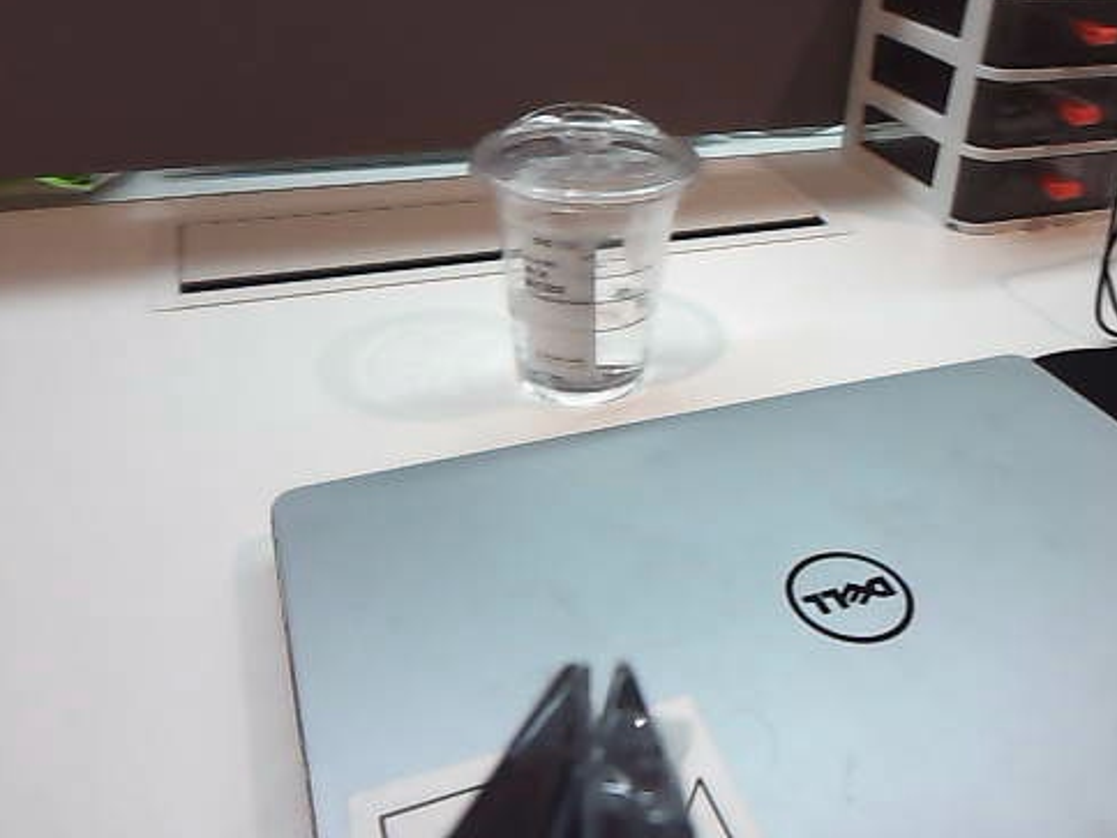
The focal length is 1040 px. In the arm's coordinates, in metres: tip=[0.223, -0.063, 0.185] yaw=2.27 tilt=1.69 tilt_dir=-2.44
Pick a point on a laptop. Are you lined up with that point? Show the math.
Laptop: pixel (940, 605)
Going straight down, the gripper lands: below the image
Gap right in the image ~ 0.088 m
Gap up in the image ~ 0.193 m
Image right, in the arm's axes = (cos(yaw), sin(yaw)) = (cos(2.27), sin(2.27)) = (-0.644, 0.765)
Image up, in the arm's axes = (-sin(yaw), cos(yaw)) = (-0.765, -0.644)
Move = gap right * image right + gap up * image up = 0.088 * (-0.644, 0.765) + 0.193 * (-0.765, -0.644) = (-0.204, -0.057) m
New position = tip + move = (0.223, -0.063) + (-0.204, -0.057) = (0.019, -0.120) m
Length of the move = sqrt((-0.204)**2 + (-0.057)**2) = 0.212 m
Lined up (within 0.02 m)? 0.212 >= 0.02, so no
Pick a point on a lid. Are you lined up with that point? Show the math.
Lid: pixel (571, 151)
Going straight down, the gripper lands: below the image
Gap right in the image ~ -0.046 m
Gap up in the image ~ 0.349 m
Image right, in the arm's axes = (cos(yaw), sin(yaw)) = (cos(2.27), sin(2.27)) = (-0.644, 0.765)
Image up, in the arm's axes = (-sin(yaw), cos(yaw)) = (-0.765, -0.644)
Move = gap right * image right + gap up * image up = -0.046 * (-0.644, 0.765) + 0.349 * (-0.765, -0.644) = (-0.237, -0.260) m
New position = tip + move = (0.223, -0.063) + (-0.237, -0.260) = (-0.014, -0.323) m
Length of the move = sqrt((-0.237)**2 + (-0.260)**2) = 0.352 m
Lined up (within 0.02 m)? 0.352 >= 0.02, so no
